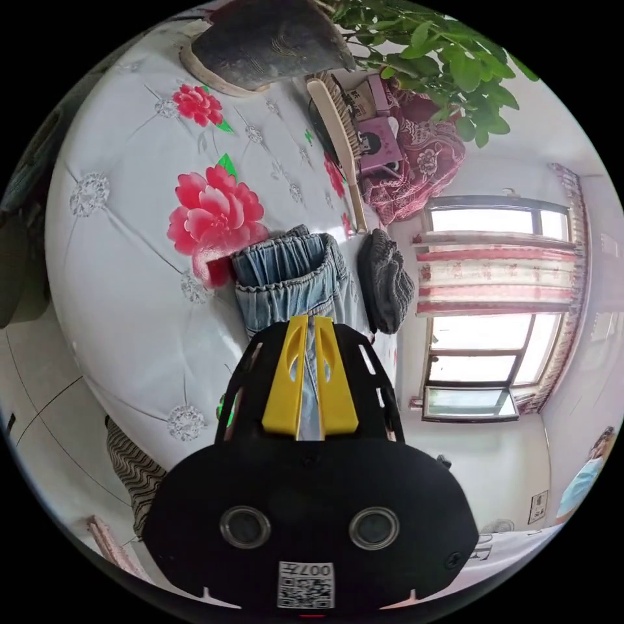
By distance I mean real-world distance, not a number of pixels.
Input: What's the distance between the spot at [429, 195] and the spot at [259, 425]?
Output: I'd say 157.6 cm.
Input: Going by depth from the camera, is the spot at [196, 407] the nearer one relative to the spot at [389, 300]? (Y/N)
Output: Y
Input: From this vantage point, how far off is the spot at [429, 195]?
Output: Around 99.9 cm.
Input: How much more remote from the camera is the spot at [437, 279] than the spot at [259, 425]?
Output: Roughly 153.8 cm farther from the camera.
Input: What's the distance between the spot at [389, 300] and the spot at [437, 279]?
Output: 143.6 cm or so.
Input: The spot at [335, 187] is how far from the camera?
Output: Roughly 42.4 cm from the viewpoint.
